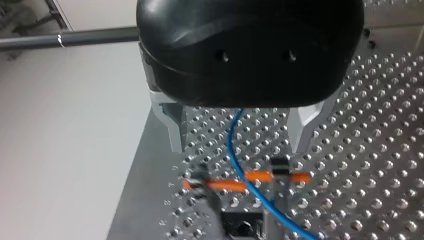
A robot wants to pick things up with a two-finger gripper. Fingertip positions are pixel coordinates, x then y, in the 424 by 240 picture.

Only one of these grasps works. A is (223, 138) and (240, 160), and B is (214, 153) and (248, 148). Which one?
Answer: B

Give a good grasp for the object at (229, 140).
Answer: [[216, 153], [245, 150]]

